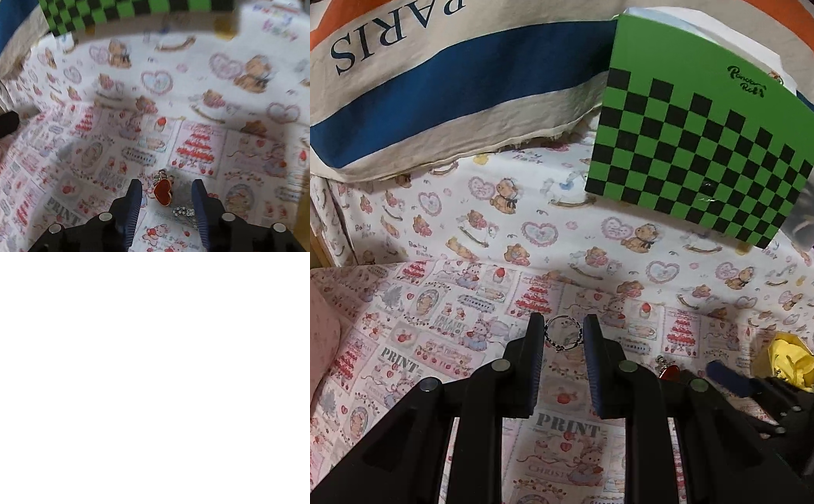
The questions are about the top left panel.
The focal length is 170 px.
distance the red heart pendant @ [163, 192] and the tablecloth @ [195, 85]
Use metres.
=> About 0.11 metres
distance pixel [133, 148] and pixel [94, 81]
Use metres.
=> About 0.11 metres
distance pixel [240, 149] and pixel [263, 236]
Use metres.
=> About 0.12 metres
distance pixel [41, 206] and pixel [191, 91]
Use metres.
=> About 0.22 metres
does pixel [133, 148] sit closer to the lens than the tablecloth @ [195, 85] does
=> No
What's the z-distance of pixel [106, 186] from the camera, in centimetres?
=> About 17 centimetres
